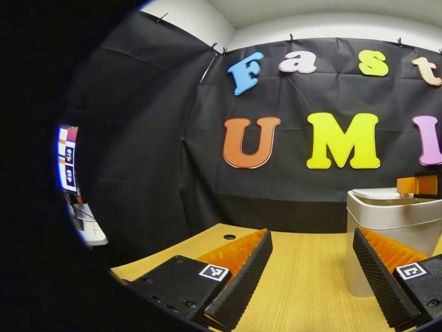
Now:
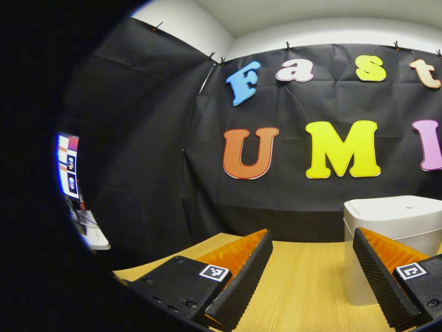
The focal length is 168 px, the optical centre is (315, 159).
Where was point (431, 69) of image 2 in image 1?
[433, 67]
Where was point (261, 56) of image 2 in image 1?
[263, 47]
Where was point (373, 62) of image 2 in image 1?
[376, 57]
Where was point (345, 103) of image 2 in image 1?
[347, 96]
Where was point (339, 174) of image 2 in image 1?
[340, 165]
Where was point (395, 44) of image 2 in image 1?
[399, 40]
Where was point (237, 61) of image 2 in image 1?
[239, 52]
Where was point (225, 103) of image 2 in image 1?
[226, 93]
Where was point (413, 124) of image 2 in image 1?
[413, 119]
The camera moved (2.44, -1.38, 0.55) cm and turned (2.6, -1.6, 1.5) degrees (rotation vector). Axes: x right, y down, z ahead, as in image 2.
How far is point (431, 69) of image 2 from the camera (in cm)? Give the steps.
Match in image 1: (433, 67)
Lens distortion: too large to triangulate
Depth by eye ≈ 73.9 cm
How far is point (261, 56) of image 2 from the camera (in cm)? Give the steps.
Match in image 1: (263, 47)
Lens distortion: too large to triangulate
Depth by eye ≈ 85.8 cm
